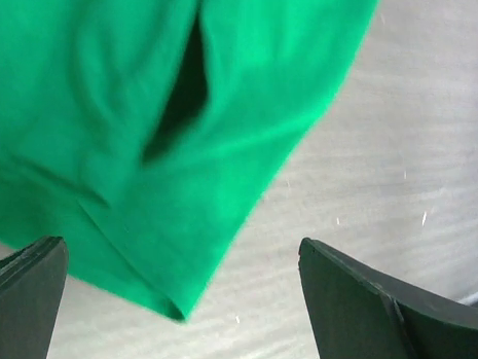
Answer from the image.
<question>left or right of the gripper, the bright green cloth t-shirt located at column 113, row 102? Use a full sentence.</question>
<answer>To reach the bright green cloth t-shirt located at column 113, row 102, the hand has to go left.</answer>
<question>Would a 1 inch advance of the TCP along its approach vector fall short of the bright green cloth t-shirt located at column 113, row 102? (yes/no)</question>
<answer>yes</answer>
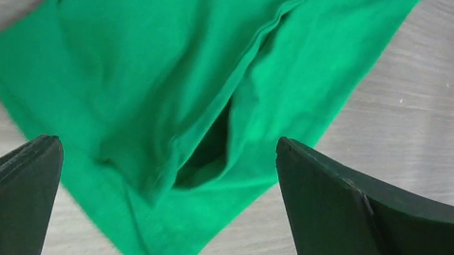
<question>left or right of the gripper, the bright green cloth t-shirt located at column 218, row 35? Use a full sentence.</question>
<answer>To reach the bright green cloth t-shirt located at column 218, row 35, the hand has to go right.</answer>
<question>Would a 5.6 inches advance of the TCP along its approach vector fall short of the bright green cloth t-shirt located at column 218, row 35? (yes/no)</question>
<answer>no</answer>
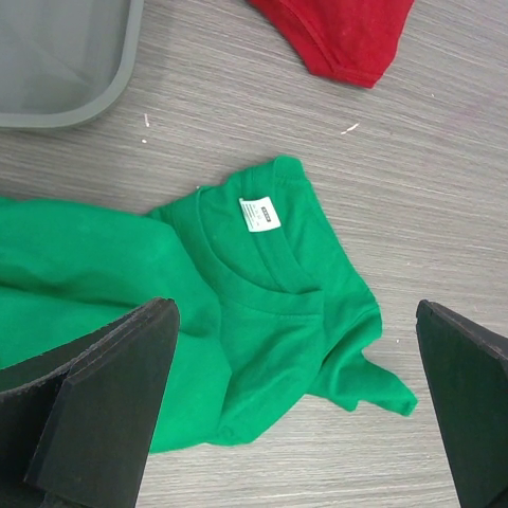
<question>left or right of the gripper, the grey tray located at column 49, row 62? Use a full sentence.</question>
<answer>To reach the grey tray located at column 49, row 62, the hand has to go left.</answer>
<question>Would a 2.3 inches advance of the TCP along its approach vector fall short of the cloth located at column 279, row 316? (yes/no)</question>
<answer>yes</answer>
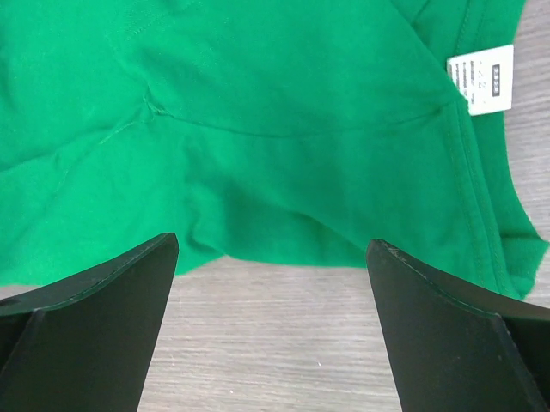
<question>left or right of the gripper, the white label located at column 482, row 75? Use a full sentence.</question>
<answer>To reach the white label located at column 482, row 75, the hand has to go right.</answer>
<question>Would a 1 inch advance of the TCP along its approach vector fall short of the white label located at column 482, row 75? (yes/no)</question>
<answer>yes</answer>
